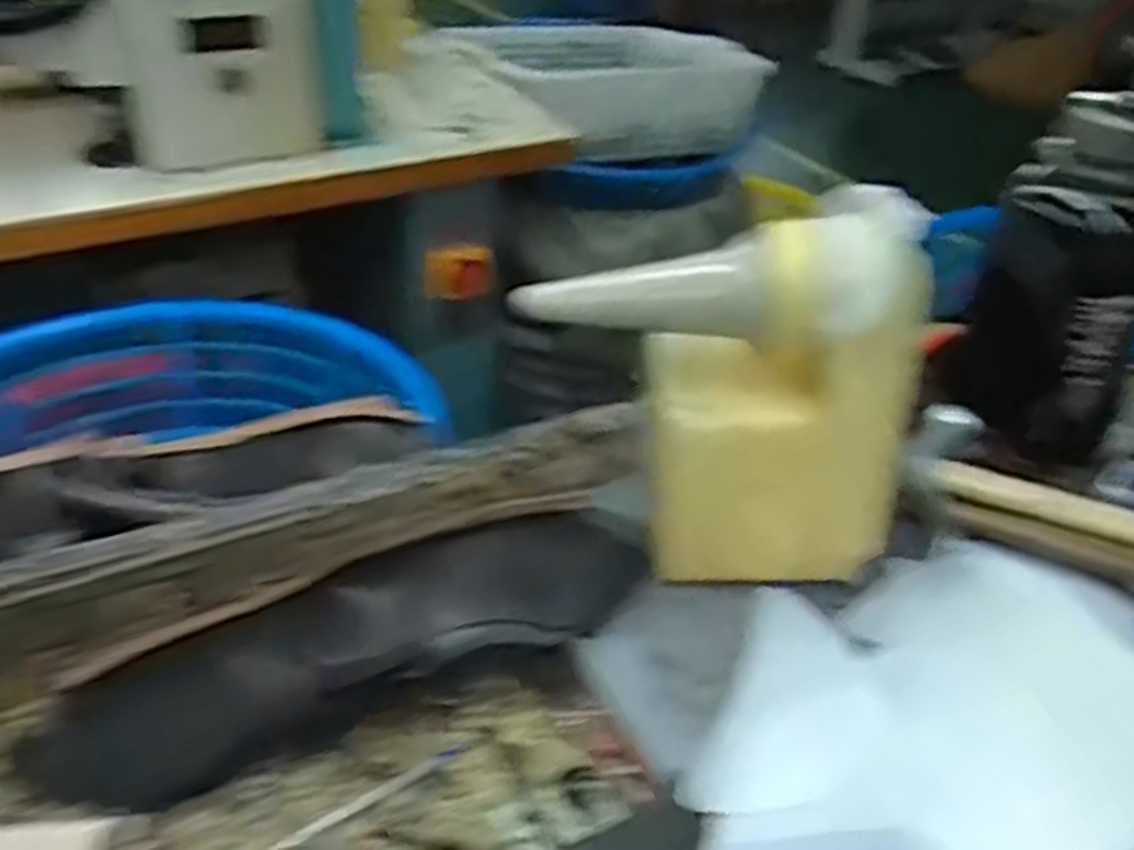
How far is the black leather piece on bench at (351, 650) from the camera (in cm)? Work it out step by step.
Edge pixels: (28, 782), (619, 538)
Physical size: about 34.0 cm
Apparent size = sqrt((619 - 28)^2 + (782 - 538)^2) = 639 px
Focal length: about 1010 px
Depth = focal length * physical size / apparent size = 1010 * 34.0 / 639 = 53.7 cm
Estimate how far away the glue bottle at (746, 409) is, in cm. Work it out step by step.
Edge pixels: (509, 308), (928, 308)
Physical size: about 22.9 cm
Apparent size = 928 - 509 = 419 px
Depth = focal length * physical size / apparent size = 1010 * 22.9 / 419 = 55.2 cm
